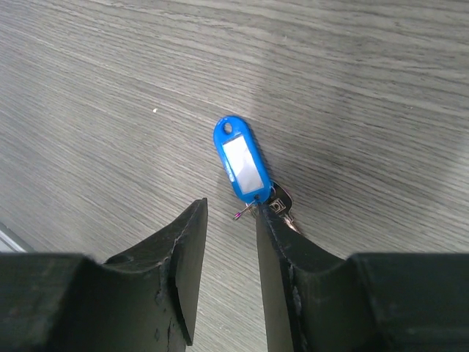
I need to line up with the key @ x=283, y=207. How far sideways? Roughly is fine. Should be 0.03 meters to the right.
What distance is the blue plastic tag @ x=240, y=166 from the robot's fingertips? Roughly is fine. roughly 0.02 meters
